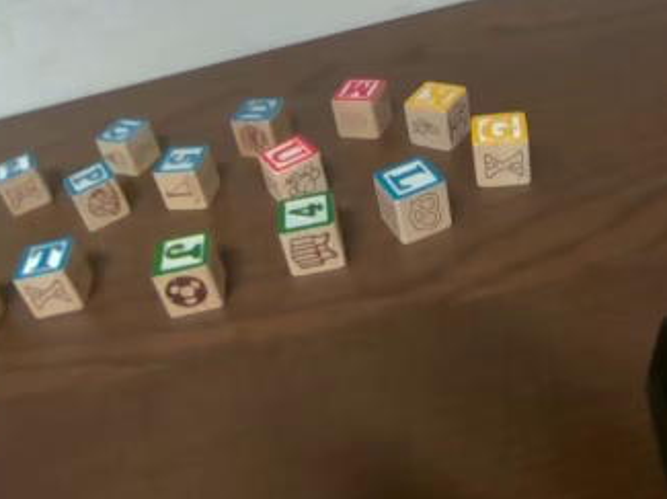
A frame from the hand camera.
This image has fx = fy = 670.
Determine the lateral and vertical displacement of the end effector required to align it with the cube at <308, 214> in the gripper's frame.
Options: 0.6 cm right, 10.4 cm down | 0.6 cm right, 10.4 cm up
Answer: 0.6 cm right, 10.4 cm down
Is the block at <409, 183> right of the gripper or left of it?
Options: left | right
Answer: right
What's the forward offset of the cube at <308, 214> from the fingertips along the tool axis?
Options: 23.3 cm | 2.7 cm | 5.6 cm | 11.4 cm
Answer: 23.3 cm
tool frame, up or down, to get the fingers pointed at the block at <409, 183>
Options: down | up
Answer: down
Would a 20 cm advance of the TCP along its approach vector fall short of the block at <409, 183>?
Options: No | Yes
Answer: Yes
